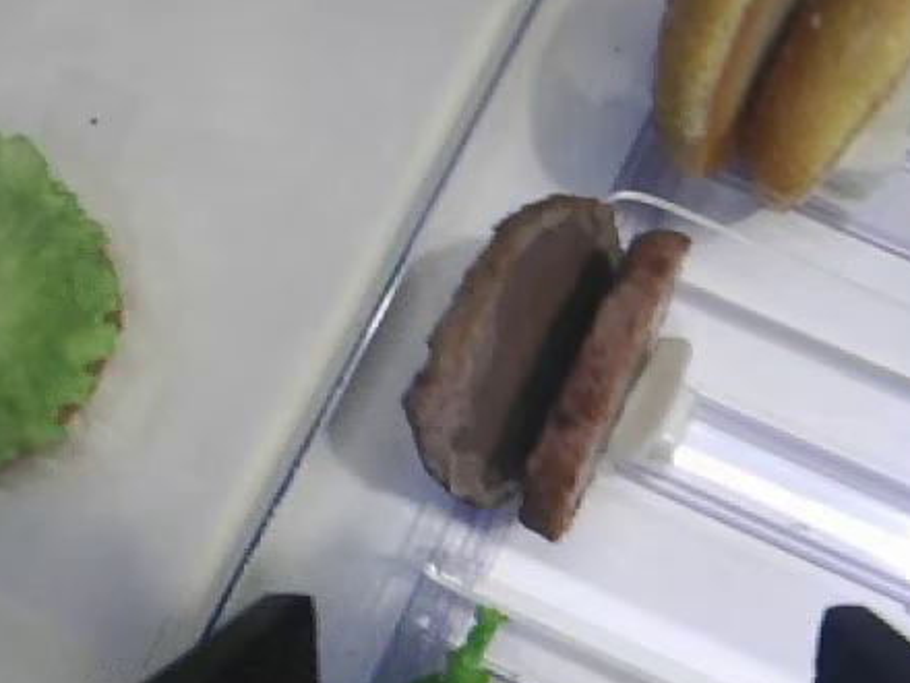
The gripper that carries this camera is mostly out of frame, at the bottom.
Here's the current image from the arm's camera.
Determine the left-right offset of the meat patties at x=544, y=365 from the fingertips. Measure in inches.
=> Close to 0.3 inches to the left.
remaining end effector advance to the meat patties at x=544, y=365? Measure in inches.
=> Estimated 6.0 inches.
